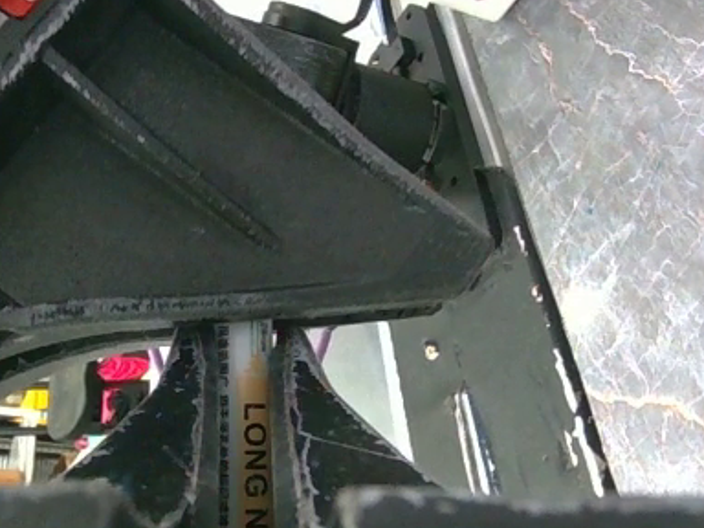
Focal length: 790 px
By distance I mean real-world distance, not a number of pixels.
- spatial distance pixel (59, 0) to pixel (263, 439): 7.4 centimetres.
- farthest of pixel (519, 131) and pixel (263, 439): Pixel (519, 131).
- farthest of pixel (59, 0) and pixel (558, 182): Pixel (558, 182).
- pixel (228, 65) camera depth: 13.0 centimetres.
